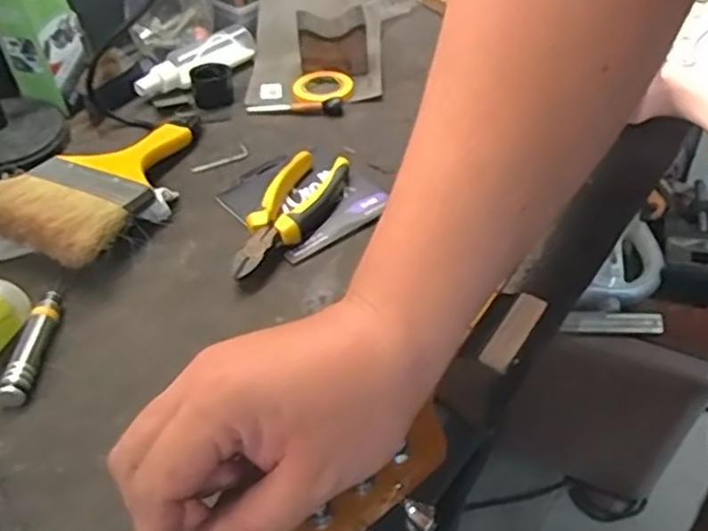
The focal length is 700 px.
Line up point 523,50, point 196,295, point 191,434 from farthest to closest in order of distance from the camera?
point 196,295 → point 523,50 → point 191,434

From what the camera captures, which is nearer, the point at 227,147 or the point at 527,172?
the point at 527,172

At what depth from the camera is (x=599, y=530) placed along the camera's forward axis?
113.5cm

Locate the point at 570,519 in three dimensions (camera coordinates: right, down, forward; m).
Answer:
(0.360, 0.422, 1.158)

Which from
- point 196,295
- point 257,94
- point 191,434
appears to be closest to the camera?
point 191,434

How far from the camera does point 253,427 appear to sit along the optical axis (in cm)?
27.1

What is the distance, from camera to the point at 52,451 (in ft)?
1.372

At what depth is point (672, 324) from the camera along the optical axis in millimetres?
959

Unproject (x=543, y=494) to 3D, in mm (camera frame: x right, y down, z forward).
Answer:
(321, 387, 1180)

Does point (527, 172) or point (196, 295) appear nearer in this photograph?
point (527, 172)

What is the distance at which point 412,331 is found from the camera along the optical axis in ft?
0.974

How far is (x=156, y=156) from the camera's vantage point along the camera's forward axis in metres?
0.622

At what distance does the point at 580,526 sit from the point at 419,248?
3.320 feet

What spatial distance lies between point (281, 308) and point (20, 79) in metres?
0.399

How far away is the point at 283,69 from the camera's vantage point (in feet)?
2.535

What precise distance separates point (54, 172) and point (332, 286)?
24.6cm

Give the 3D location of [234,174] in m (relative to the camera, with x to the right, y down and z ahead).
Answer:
(-0.105, -0.080, 0.623)

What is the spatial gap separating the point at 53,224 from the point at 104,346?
9.5 cm

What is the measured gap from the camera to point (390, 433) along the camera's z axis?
0.292 meters

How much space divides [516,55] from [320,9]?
0.550m

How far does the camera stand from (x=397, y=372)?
0.953ft

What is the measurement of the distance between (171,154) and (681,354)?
691 mm

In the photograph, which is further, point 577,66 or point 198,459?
point 577,66
